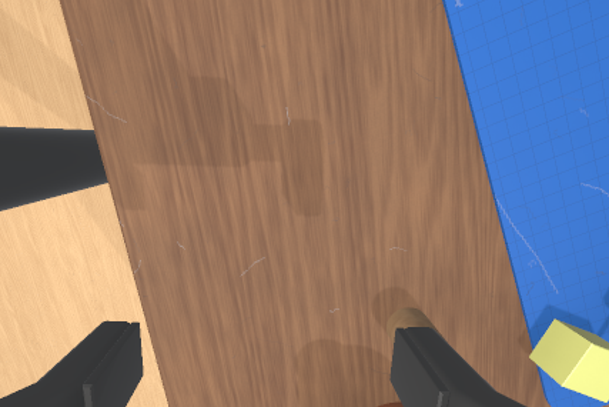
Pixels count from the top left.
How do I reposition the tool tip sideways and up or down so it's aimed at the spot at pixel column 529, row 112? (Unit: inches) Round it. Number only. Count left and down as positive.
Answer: (-5, -3)
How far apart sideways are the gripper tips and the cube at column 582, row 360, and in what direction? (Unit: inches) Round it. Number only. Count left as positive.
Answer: -6
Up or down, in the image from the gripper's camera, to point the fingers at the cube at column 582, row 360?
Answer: down
